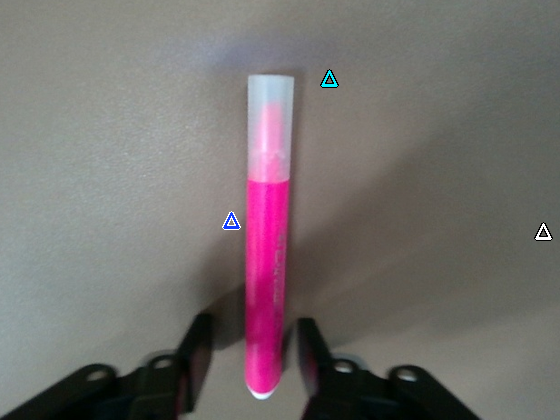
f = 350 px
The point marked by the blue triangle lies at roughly 14cm from the camera.
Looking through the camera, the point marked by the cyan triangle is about 12cm away.
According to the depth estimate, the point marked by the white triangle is 14cm from the camera.
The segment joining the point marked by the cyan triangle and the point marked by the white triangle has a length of 10cm.
